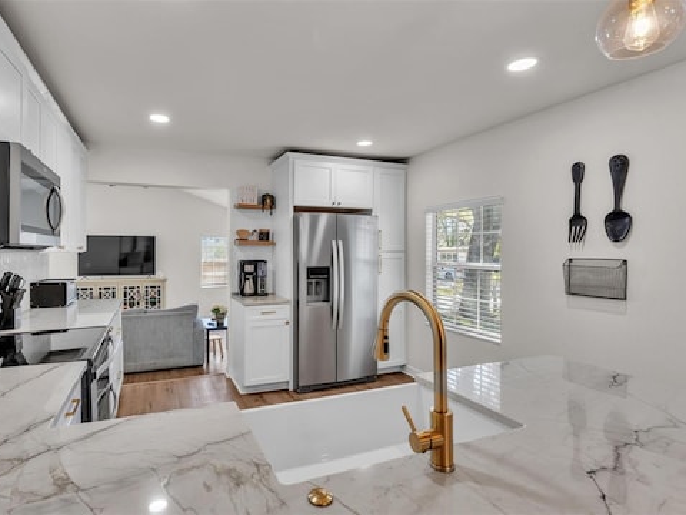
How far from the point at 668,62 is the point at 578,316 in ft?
4.98

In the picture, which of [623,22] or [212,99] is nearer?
[623,22]

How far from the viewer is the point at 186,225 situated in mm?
7496

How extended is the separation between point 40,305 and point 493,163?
3715 mm

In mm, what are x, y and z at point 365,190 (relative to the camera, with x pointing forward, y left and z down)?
(4005, -209, -704)

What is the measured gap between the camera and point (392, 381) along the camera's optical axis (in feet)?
13.1

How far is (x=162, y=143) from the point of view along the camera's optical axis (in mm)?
3340

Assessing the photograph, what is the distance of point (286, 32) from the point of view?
1.74 meters

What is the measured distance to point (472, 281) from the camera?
3566 millimetres

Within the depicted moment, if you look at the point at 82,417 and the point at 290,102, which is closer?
the point at 82,417

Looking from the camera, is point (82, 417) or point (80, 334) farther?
point (80, 334)

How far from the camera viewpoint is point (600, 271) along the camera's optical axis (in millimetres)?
2558

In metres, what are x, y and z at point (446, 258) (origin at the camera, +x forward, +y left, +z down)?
(3.82, -0.99, 0.01)

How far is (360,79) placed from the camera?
2.25m

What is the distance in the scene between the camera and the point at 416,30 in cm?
180

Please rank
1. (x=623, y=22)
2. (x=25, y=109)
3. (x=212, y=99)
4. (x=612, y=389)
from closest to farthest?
(x=623, y=22) < (x=612, y=389) < (x=25, y=109) < (x=212, y=99)

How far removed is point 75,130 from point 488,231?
141 inches

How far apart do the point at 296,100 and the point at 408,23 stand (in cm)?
98

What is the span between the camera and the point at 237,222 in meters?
3.93

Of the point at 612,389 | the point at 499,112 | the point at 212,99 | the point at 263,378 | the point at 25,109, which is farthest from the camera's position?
the point at 263,378

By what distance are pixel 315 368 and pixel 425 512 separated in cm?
307

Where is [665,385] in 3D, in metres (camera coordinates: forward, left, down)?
(1.44, -1.10, 0.44)

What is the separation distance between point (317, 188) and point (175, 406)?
244cm
